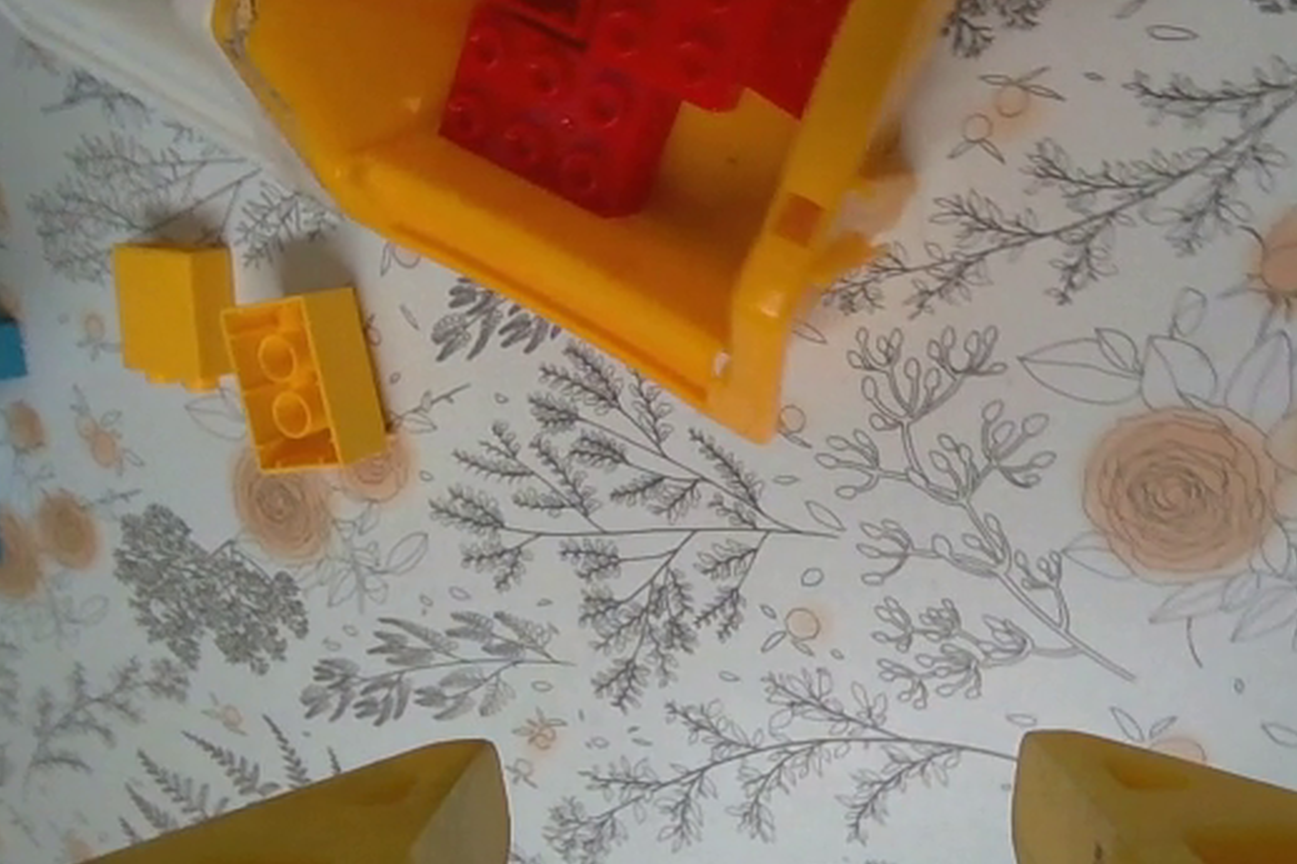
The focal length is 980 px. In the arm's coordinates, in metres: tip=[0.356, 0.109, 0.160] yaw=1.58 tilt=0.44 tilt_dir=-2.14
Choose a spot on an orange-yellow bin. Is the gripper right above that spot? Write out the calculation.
Orange-yellow bin: at (619, 246)
Where the gripper would land: (983, 437)
Gap right in the image ≈ -0.076 m
Gap up in the image ≈ 0.046 m
Image right, in the arm's axes = (cos(yaw), sin(yaw)) = (cos(1.58), sin(1.58)) = (-0.009, 1.000)
Image up, in the arm's axes = (-sin(yaw), cos(yaw)) = (-1.000, -0.009)
Move = gap right * image right + gap up * image up = -0.076 * (-0.009, 1.000) + 0.046 * (-1.000, -0.009) = (-0.045, -0.076) m
New position = tip + move = (0.356, 0.109) + (-0.045, -0.076) = (0.311, 0.033) m
Distance to move = sqrt((-0.045)^2 + (-0.076)^2) = 0.088 m
Lined up (within 0.02 m)? 0.088 >= 0.02, so no
